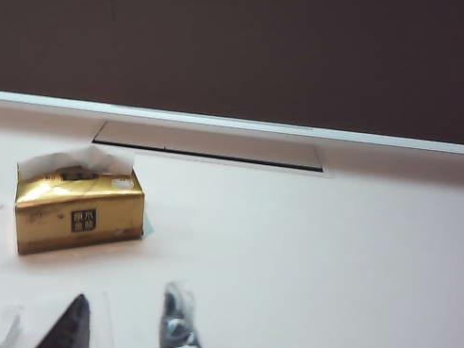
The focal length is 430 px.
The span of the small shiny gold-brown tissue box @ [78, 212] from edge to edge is 0.089 metres.
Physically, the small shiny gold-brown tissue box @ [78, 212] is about 0.132 metres in length.
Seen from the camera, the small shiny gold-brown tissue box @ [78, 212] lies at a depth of 0.450 metres.
